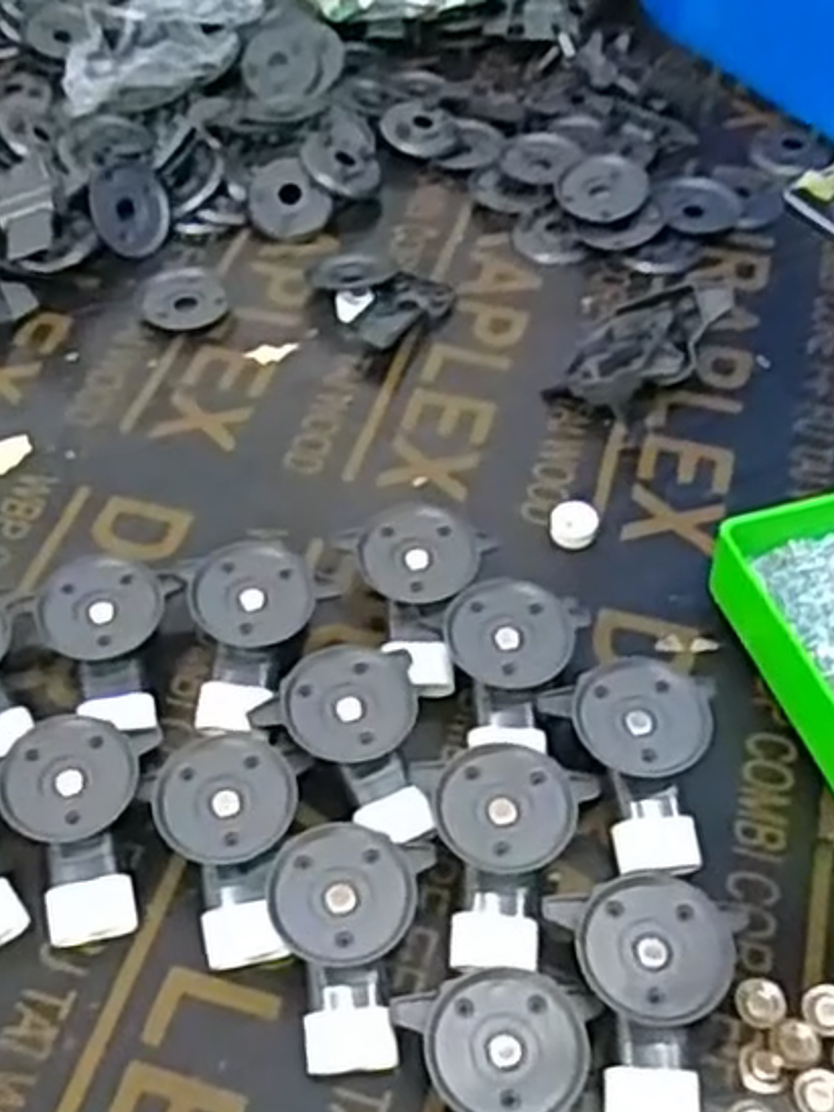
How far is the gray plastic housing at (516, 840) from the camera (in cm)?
39.3
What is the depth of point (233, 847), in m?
0.381
